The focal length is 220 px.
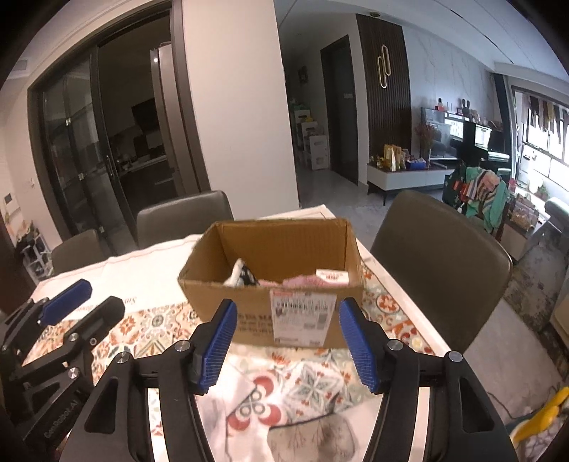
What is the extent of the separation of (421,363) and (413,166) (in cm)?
258.6

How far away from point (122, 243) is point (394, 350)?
204.5 centimetres

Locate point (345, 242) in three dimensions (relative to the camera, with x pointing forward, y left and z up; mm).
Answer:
(349, -94, 4)

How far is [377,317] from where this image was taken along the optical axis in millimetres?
342

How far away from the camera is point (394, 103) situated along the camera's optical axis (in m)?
1.94

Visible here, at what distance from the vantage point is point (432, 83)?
1.80m

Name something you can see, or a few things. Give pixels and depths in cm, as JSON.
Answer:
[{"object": "small pink-and-white pack", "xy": [333, 274], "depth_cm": 32.3}, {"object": "open cardboard box", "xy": [249, 320], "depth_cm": 27.6}, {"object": "white cloth", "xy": [214, 408], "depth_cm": 23.4}]

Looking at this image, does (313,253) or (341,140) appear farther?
(341,140)

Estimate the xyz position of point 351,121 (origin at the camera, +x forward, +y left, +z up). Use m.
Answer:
(2.441, -0.836, 1.606)

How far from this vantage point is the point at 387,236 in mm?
518

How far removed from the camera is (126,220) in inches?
54.26

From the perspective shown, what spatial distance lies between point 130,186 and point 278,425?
3.71 m

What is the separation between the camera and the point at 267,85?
108.0cm

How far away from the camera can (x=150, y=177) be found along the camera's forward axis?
2.80m

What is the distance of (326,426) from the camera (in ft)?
0.66

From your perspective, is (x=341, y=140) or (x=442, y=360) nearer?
(x=442, y=360)

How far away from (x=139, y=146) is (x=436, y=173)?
4.41 meters

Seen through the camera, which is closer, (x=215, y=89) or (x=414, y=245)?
(x=414, y=245)
